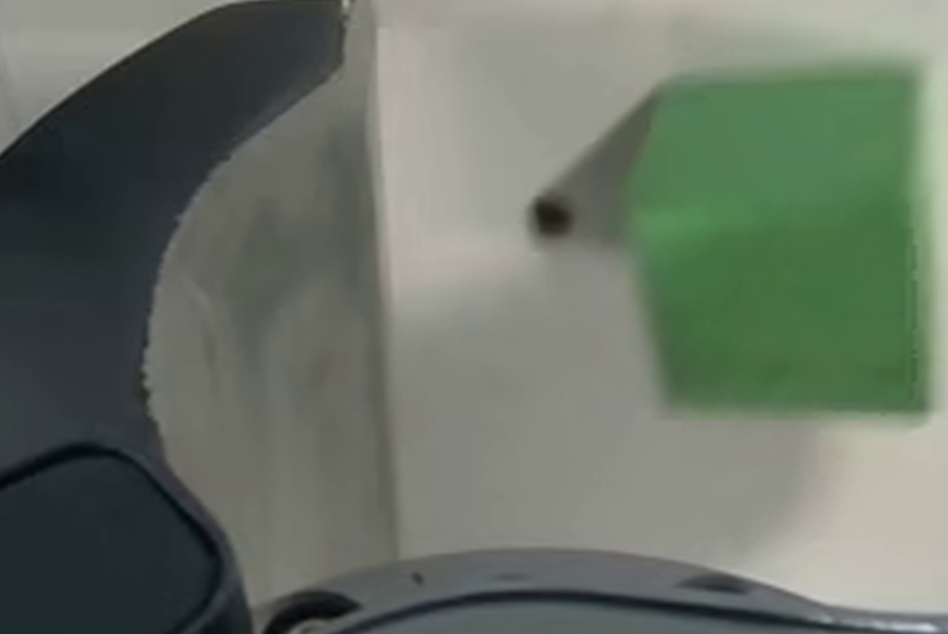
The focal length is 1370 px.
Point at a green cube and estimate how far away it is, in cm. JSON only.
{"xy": [785, 243], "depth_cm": 19.5}
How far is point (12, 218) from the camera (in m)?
0.093
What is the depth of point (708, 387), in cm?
21.4
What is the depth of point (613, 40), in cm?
23.4
